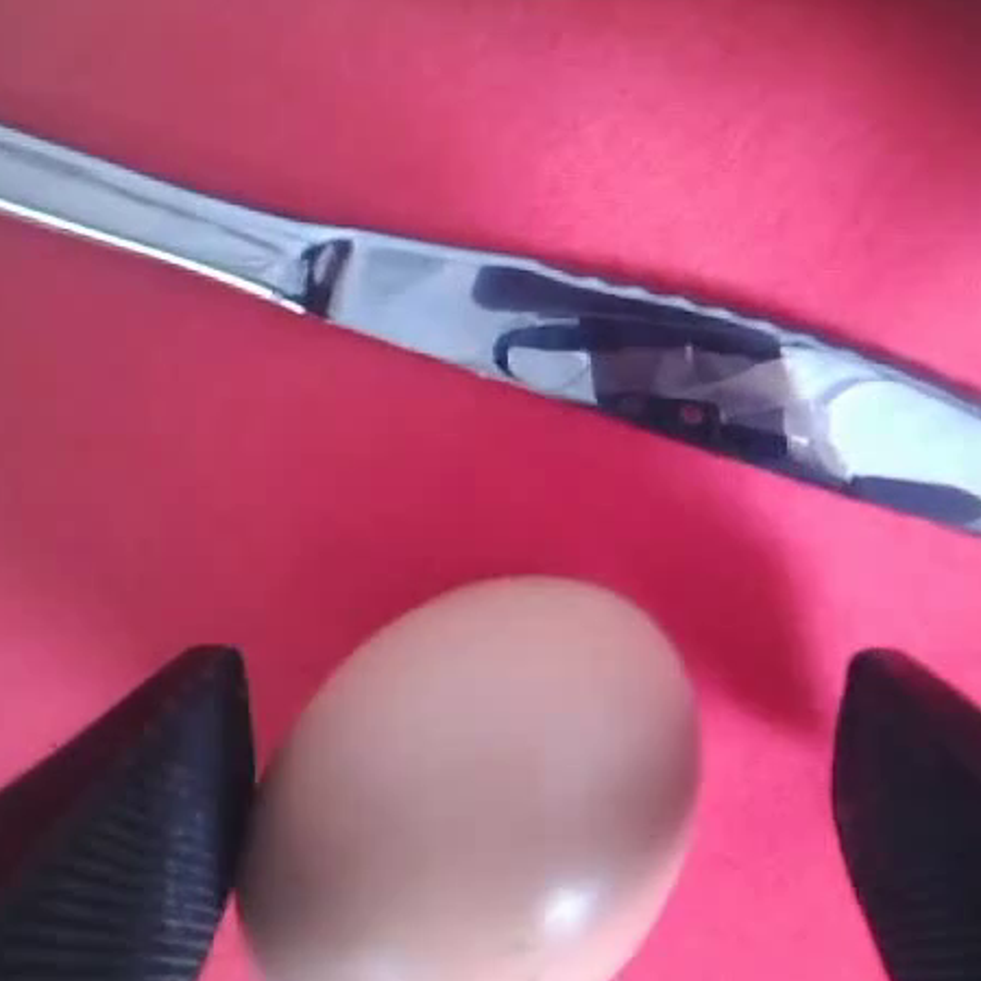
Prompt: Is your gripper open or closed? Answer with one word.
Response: Open

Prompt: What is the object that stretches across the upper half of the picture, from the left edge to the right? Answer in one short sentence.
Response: It is a shiny metal piece of cutlery, probably a table knife.

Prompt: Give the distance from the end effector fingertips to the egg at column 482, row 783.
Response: 2.0 cm

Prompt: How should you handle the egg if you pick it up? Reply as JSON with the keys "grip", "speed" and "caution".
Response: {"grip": "gentle", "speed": "slow", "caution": "the shell may crack if squeezed or dropped"}

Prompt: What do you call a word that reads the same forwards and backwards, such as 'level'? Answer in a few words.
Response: A palindrome

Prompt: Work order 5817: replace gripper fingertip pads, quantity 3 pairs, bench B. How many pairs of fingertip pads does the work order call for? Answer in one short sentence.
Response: The work order calls for 3 pairs of fingertip pads.

